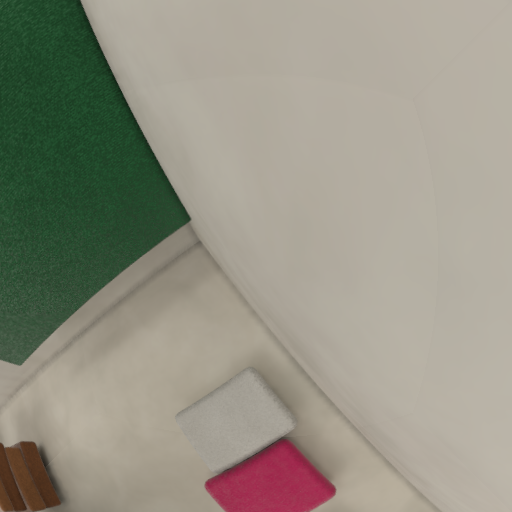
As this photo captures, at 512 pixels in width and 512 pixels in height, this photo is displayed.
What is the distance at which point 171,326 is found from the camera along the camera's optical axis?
1.200m

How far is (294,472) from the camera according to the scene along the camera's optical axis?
64.4 centimetres

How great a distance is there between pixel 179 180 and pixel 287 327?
410 millimetres

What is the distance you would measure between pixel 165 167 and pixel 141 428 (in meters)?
1.289

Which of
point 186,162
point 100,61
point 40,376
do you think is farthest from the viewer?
point 40,376

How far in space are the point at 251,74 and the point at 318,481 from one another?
1.163m

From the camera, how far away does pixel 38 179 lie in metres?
0.423

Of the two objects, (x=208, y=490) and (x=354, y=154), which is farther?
(x=208, y=490)

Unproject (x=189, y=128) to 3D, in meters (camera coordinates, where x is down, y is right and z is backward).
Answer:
(-0.120, -0.063, -0.190)

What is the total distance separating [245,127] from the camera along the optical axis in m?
0.111

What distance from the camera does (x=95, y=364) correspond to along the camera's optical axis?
1.127 m

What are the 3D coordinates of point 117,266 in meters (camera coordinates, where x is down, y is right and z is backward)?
(0.043, -0.564, -0.829)

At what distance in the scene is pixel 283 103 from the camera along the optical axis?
76 millimetres

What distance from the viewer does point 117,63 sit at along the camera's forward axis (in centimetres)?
27.0

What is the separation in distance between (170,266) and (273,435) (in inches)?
44.06

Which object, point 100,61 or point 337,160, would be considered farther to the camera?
point 100,61

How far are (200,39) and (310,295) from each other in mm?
207

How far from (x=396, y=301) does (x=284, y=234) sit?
93 mm

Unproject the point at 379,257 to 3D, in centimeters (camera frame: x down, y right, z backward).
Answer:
(0.1, 5.2, -8.7)

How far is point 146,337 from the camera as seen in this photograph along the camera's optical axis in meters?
1.184

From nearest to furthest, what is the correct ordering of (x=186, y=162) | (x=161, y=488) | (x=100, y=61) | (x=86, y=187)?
(x=186, y=162), (x=100, y=61), (x=86, y=187), (x=161, y=488)

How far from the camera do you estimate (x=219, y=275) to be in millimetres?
1315
